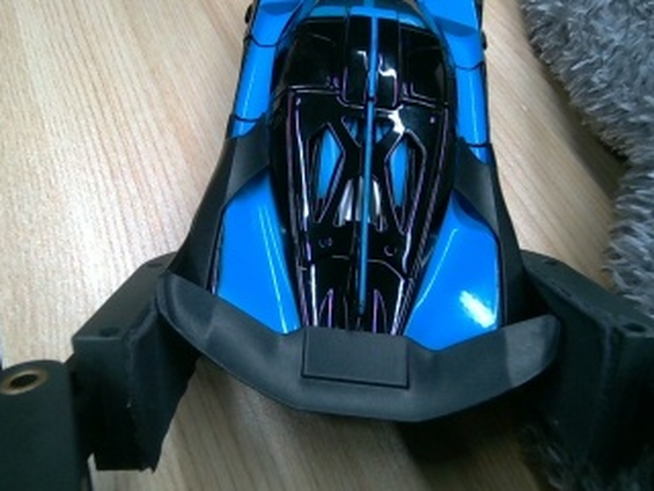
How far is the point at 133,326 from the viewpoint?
0.212 feet

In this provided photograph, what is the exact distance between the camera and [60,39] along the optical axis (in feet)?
0.48

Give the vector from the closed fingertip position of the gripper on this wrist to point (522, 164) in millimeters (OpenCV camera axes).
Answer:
(54, -30, 21)

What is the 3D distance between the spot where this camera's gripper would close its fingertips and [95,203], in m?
0.07

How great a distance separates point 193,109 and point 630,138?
12.7 centimetres

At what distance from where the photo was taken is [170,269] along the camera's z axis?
3.24 inches

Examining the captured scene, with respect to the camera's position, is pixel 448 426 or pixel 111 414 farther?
pixel 448 426

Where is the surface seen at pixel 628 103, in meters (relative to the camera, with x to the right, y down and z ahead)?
(0.085, -0.040, 0.129)

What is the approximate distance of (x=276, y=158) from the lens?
8.2cm

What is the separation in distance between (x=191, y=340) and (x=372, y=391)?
2.9 centimetres

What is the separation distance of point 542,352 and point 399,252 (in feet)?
0.09

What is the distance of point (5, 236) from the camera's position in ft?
0.37

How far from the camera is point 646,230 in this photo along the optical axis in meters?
0.12

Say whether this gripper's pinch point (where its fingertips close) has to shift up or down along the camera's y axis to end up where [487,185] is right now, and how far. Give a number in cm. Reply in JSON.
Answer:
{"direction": "up", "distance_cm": 1.8}

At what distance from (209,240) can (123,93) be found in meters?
0.09

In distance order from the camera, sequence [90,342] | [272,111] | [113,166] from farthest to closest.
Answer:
[113,166], [272,111], [90,342]

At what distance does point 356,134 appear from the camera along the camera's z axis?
8.3cm

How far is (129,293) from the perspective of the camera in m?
0.07

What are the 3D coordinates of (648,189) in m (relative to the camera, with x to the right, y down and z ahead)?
(0.085, -0.015, 0.121)

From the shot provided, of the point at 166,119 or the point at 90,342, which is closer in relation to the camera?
the point at 90,342

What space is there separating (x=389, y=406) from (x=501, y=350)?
0.02 metres

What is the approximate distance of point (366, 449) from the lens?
96 mm

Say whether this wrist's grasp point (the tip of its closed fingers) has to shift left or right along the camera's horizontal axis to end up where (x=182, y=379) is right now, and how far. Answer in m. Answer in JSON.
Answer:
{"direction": "left", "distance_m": 0.032}

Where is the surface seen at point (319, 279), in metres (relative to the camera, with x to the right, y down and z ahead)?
(-0.001, 0.006, 0.077)

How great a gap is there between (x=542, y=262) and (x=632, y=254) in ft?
0.15

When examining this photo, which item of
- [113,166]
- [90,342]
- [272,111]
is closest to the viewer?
[90,342]

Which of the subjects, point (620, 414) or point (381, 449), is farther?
point (381, 449)
